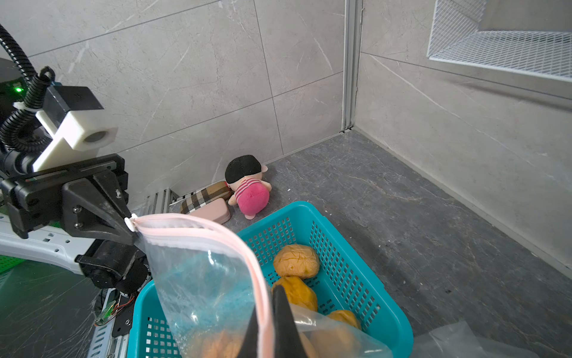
How long is the potato seen at [296, 261] in actual size?
Around 8.7 cm, longest side.
Could you work out the distance between the potato seen at [296, 261] and the plush doll seen at [243, 173]?
Straight line: 28.7 cm.
Distance from camera: which is greater, the potato seen at [296, 261] or the plush doll seen at [243, 173]?
The plush doll lies farther out.
